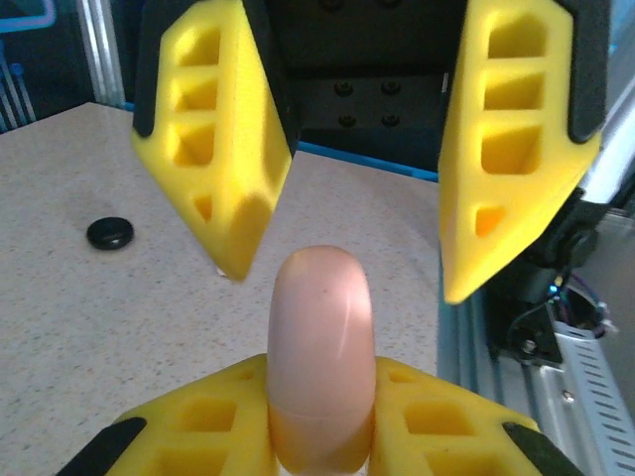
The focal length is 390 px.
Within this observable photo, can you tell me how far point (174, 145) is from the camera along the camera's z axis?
0.089 m

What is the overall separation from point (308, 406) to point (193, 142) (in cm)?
6.4

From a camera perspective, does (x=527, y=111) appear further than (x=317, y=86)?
No

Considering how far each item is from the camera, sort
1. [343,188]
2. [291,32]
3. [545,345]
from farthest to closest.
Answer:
[343,188], [545,345], [291,32]

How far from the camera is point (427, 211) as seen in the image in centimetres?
58.5

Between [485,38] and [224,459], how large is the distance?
0.292 feet

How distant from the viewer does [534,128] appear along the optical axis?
7.4 centimetres

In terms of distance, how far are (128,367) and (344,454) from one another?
1.011ft

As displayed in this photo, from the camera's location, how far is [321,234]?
1.654 ft

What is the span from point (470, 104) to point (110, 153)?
0.655m

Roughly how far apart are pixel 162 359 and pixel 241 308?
0.286ft

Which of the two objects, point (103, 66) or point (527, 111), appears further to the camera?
point (103, 66)

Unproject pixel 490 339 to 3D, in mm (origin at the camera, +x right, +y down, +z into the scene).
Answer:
(174, 103, 387)

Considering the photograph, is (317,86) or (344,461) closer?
(344,461)

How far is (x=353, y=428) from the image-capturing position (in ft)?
0.209

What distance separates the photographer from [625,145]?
319 mm

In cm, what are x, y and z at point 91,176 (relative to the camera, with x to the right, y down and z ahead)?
(-32.4, -8.8, 55.0)

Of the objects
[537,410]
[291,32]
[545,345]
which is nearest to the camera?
[291,32]

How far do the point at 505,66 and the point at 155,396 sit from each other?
1.056ft

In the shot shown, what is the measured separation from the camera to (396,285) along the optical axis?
442mm

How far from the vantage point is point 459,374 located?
0.358 meters

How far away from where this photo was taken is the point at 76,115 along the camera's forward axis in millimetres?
710

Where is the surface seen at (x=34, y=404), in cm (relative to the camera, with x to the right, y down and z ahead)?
(-21.1, 12.4, 28.5)
